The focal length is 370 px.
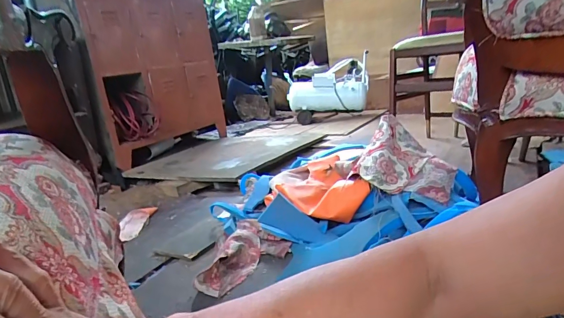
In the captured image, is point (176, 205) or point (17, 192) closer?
point (17, 192)

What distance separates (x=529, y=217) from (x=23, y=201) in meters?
0.390

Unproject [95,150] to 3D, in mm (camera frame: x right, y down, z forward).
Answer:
(-1052, -49, 2111)

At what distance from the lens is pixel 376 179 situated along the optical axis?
3.065 ft

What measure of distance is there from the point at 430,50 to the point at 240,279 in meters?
1.230

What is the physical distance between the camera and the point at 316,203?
1074 millimetres

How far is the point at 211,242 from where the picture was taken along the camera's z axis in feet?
3.583

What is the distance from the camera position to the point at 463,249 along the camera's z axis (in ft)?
0.919

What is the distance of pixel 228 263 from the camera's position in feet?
3.229

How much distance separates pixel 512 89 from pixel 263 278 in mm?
673

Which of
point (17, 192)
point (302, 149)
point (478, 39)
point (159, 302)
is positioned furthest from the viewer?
point (302, 149)

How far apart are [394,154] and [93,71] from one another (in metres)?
1.802

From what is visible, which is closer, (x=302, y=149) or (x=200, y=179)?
(x=200, y=179)

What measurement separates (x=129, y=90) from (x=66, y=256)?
2.182 metres

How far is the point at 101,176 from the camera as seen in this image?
2157 mm

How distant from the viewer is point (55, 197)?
0.370 metres

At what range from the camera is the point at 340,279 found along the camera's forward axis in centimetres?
29.5

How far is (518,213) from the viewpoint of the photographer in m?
0.263

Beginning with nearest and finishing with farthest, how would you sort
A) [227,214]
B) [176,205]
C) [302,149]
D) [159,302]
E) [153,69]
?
1. [159,302]
2. [227,214]
3. [176,205]
4. [302,149]
5. [153,69]

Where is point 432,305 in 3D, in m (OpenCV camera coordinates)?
(0.117, 0.114, 0.292)

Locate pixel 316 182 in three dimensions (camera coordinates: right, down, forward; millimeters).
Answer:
(110, 75, 1205)

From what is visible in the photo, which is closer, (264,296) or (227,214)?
(264,296)

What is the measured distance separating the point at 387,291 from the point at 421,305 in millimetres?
30
